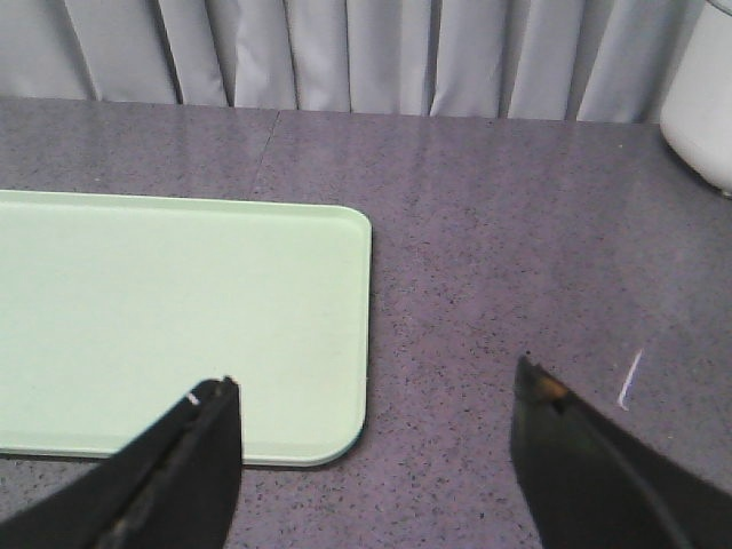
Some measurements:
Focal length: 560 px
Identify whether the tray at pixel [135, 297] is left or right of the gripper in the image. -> left
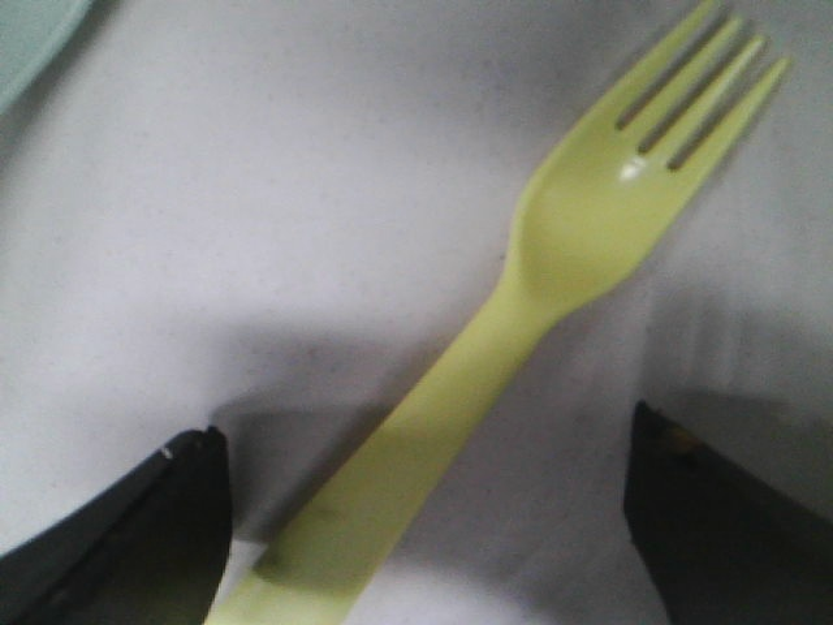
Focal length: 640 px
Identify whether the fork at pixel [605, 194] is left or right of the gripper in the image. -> right
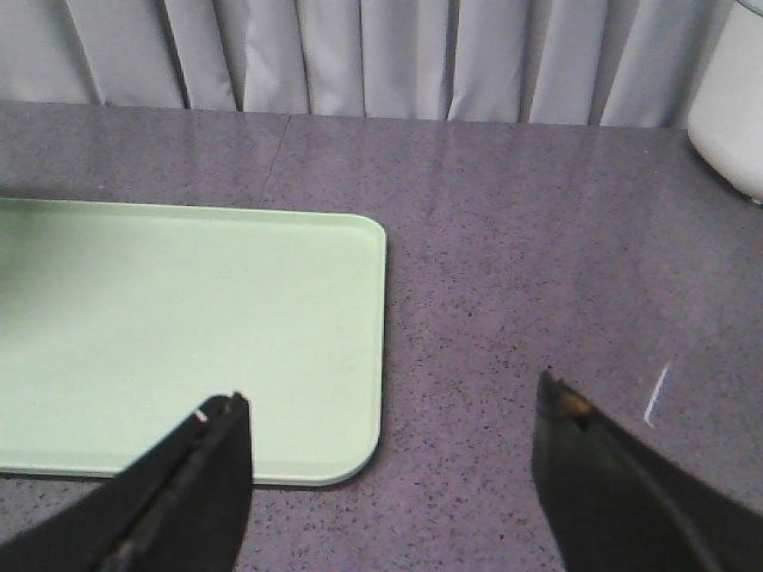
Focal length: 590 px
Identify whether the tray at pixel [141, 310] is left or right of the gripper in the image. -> left
